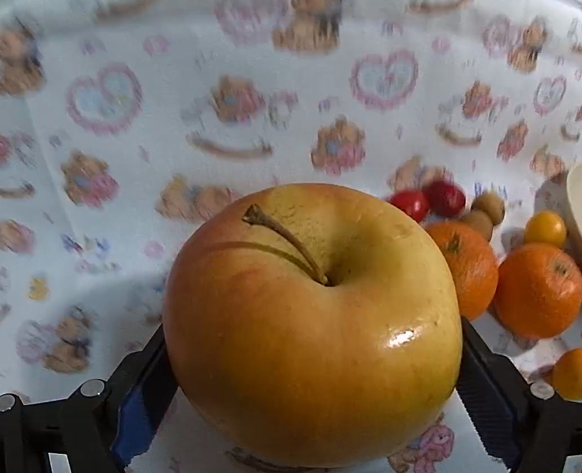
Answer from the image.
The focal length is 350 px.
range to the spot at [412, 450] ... 118 mm.
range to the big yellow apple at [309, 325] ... 70 mm.
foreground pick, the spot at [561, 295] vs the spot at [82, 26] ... The spot at [82, 26].
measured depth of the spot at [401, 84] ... 154 mm.
